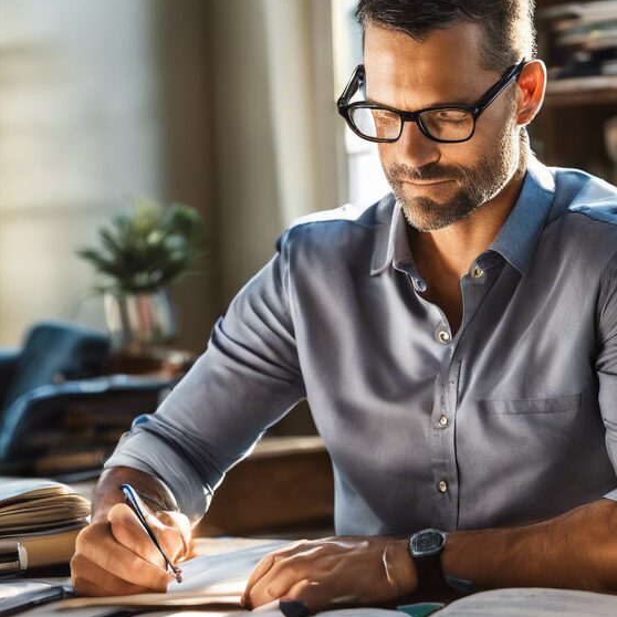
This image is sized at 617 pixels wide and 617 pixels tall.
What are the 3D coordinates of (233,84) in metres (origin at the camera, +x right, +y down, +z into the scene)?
(-0.27, -0.82, 5.17)

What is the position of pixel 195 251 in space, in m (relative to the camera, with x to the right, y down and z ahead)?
(-0.40, -0.20, 5.05)

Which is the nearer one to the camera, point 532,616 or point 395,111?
point 532,616

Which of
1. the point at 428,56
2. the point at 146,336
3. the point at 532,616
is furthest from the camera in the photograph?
the point at 146,336

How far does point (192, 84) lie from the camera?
5306mm

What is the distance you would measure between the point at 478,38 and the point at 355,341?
16.2 inches

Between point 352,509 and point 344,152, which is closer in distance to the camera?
point 352,509

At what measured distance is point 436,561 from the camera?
1.36m

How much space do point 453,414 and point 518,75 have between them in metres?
0.42

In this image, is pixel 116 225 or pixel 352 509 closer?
pixel 352 509

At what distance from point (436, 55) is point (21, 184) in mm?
4423

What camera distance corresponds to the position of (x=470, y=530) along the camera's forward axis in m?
1.51

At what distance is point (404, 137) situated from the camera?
1.66 metres

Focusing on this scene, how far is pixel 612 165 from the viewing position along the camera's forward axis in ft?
12.5

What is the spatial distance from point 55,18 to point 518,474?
4374mm

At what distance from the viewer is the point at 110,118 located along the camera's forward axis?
5.51 m

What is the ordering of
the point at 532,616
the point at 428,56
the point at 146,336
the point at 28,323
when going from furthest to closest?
the point at 28,323
the point at 146,336
the point at 428,56
the point at 532,616

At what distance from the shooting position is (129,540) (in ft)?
4.61

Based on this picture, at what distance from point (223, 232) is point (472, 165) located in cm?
364

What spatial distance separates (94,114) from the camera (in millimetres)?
5556

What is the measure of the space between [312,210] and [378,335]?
3.32 meters

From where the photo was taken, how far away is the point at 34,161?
580 cm

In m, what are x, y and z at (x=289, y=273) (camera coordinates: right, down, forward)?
(-0.03, -0.05, 1.89)
